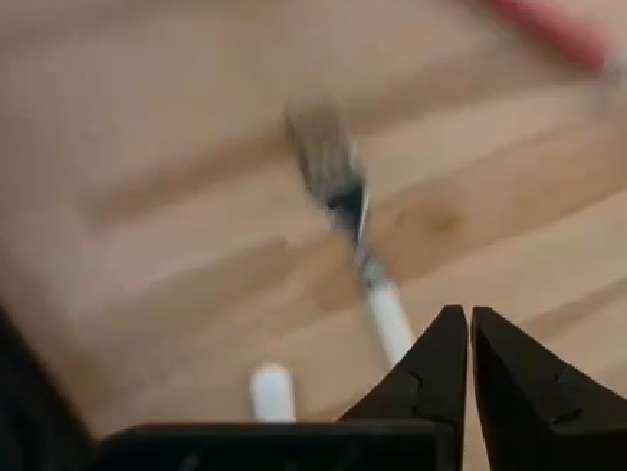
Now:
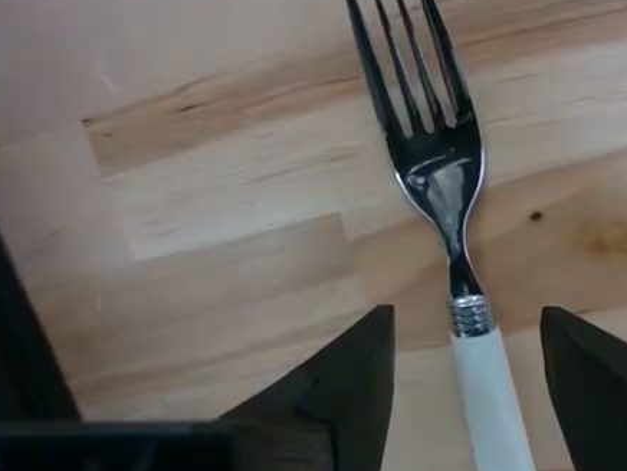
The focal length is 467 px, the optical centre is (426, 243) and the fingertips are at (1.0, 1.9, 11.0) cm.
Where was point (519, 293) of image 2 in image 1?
[398, 263]
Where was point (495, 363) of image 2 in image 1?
[393, 305]
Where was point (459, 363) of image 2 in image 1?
[373, 311]
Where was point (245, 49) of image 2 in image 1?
[204, 137]
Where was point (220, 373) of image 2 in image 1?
[208, 359]
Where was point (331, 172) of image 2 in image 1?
[272, 210]
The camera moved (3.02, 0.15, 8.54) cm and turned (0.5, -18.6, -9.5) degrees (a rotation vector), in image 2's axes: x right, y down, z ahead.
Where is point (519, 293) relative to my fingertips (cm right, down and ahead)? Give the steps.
Match in image 1: (398, 263)
Lens distortion: small
Without the rotation = (398, 263) rotated by (-0.5, 18.6, 9.5) degrees = (548, 276)
Shift in x = 548 - 519 = 29 px
Pixels from centre = 548 - 426 = 122 px
Depth = (focal length * move right - pixels from centre * move ahead) / shift = (467 * 3.02 - 122 * 8.54) / 29 = (1410.34 - 1041.88) / 29 = 368.46 / 29 = 12.7 cm
Right of the camera = (x - centre x) * depth / focal length = (519 - 426) * 12.7 / 467 = 2.5 cm
Down from the camera = (y - centre y) * depth / focal length = (293 - 243) * 12.7 / 467 = 1.4 cm
Offset = (right, down, depth) - fingertips = (2.5, 1.4, 12.7) - (1.0, 1.9, 11.0) = (1.5, -0.5, 1.7) cm
Between the fingers? no
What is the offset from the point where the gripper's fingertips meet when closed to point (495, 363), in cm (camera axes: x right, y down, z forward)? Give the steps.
Match in image 1: (393, 305)
Lens distortion: small
Without the rotation = (393, 305) rotated by (-0.5, 18.6, 9.5) degrees = (536, 317)
Shift in y = 317 - 363 = -46 px
Pixels from centre = 317 - 243 = 74 px
Depth = (focal length * move down - pixels from centre * move ahead) / shift = (467 * 0.15 - 74 * 8.54) / (-46) = (70.05 - 631.96) / (-46) = -561.91 / (-46) = 12.2 cm
Right of the camera = (x - centre x) * depth / focal length = (495 - 426) * 12.2 / 467 = 1.8 cm
Down from the camera = (y - centre y) * depth / focal length = (363 - 243) * 12.2 / 467 = 3.1 cm
Offset = (right, down, depth) - fingertips = (1.8, 3.1, 12.2) - (1.0, 1.9, 11.0) = (0.8, 1.2, 1.2) cm
Between the fingers? maybe
